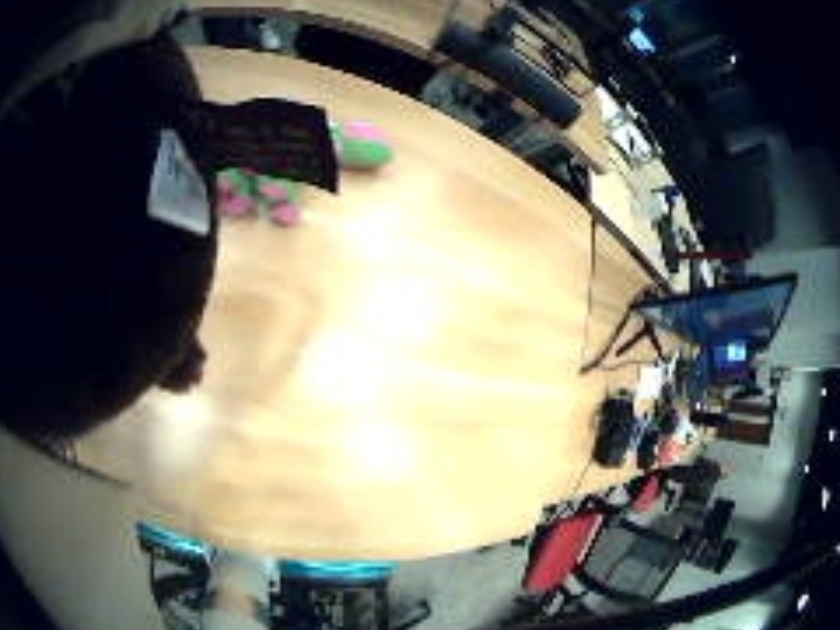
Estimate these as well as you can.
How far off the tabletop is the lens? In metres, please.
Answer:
0.338 meters
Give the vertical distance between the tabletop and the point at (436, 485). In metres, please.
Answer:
0.000 meters
